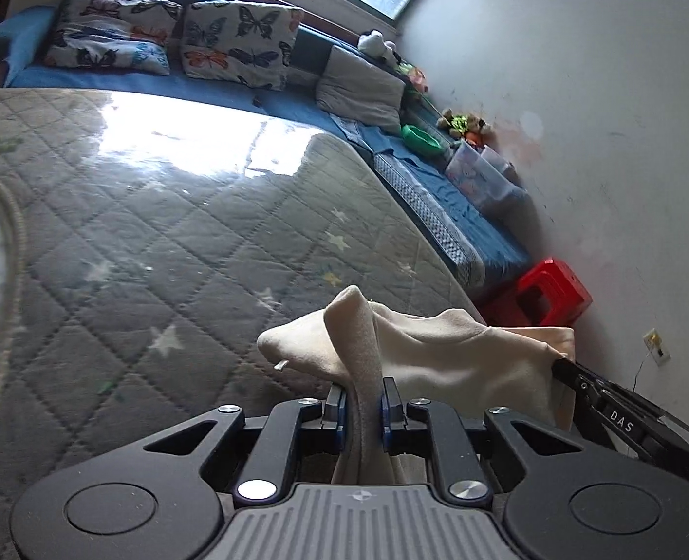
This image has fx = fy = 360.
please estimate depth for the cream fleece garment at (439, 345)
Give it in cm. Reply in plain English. The distance between the camera and the cream fleece garment at (439, 345) comes out to 20.4 cm.
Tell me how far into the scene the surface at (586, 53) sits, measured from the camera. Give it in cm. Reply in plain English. The z-distance from the camera to the surface at (586, 53) is 146.2 cm.
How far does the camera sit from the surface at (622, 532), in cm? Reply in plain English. The camera sees the surface at (622, 532) at a depth of 3.4 cm.
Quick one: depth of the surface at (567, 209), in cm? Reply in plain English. The depth at the surface at (567, 209) is 168.8 cm.
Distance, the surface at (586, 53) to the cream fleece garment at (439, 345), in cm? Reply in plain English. The actual distance between the surface at (586, 53) and the cream fleece garment at (439, 345) is close to 232.0 cm.
